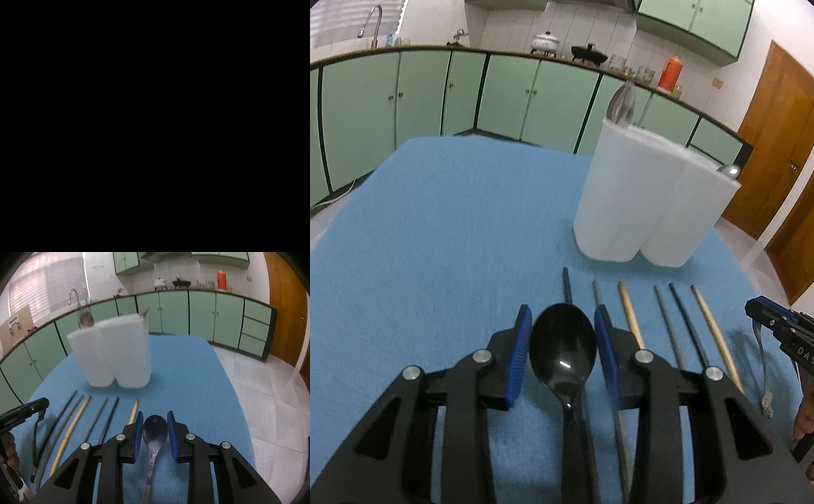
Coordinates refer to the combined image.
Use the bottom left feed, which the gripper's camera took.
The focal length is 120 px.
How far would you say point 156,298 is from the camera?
1491 millimetres

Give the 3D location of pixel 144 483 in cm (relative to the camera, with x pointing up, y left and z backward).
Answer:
(-11.4, 1.2, -10.0)

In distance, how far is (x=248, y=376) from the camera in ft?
3.13

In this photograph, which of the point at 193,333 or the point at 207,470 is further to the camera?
the point at 193,333

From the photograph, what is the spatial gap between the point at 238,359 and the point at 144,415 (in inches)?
58.87

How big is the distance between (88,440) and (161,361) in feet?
0.75

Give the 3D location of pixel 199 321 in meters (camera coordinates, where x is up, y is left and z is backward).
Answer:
(0.855, -0.612, -1.381)

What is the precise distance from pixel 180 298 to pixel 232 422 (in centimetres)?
171.0

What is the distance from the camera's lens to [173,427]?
0.288ft

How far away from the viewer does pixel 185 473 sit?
0.11 meters

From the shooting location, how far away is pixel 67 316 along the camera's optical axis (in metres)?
0.94

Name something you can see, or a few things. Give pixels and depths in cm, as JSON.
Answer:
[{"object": "metal spoon", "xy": [155, 433], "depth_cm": 11.5}]

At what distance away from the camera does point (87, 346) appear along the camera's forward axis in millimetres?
172

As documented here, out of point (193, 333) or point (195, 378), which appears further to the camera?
point (193, 333)

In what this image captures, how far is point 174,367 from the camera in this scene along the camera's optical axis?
10.24 inches

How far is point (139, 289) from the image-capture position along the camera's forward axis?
79.07 inches

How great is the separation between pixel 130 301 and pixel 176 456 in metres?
2.17

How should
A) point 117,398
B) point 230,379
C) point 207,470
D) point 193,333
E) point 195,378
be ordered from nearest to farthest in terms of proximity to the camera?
point 207,470
point 117,398
point 195,378
point 230,379
point 193,333
